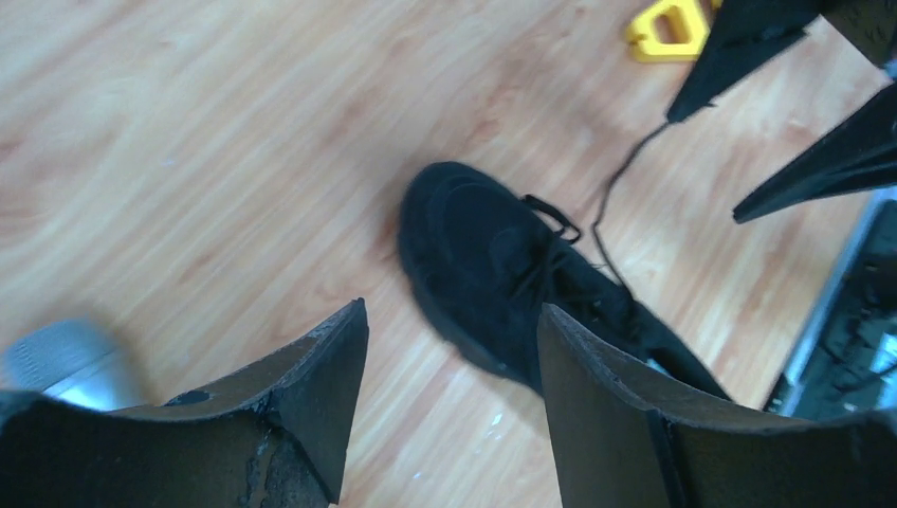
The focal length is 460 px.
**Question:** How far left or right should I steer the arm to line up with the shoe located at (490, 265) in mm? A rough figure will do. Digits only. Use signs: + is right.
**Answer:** 21

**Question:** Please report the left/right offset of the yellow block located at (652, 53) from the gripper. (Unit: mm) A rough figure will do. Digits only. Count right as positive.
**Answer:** 173

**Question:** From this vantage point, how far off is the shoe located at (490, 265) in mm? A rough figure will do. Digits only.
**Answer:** 279

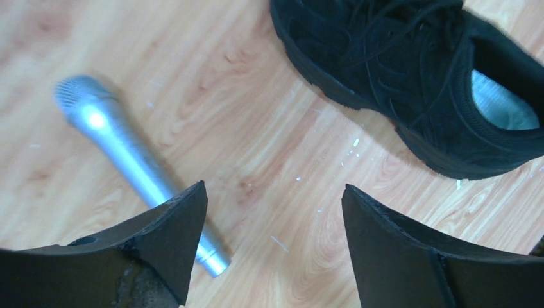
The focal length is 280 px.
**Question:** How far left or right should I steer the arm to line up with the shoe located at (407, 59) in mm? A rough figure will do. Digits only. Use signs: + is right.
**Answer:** 96

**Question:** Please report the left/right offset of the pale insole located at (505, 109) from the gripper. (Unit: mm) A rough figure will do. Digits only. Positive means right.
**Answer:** 191

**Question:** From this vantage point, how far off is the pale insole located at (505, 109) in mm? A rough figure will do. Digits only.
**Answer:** 228

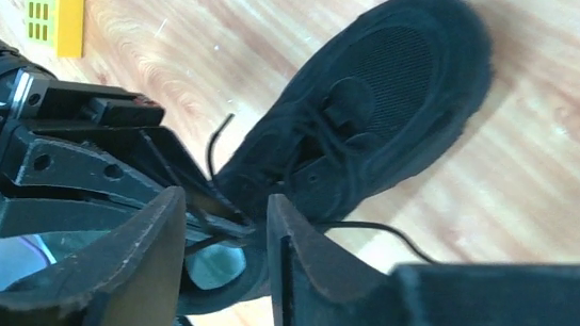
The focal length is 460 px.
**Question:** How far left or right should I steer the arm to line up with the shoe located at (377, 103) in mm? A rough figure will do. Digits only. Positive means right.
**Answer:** 79

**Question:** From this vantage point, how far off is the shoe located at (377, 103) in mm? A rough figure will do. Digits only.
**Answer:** 249

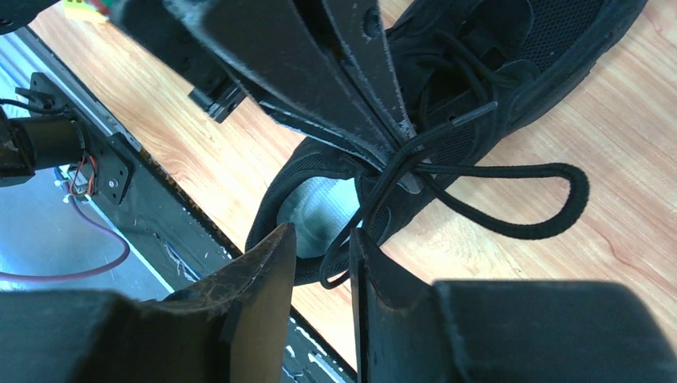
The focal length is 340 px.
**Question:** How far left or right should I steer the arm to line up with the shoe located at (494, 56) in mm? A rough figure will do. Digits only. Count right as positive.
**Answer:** 82

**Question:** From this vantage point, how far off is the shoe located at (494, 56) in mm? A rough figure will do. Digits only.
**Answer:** 162

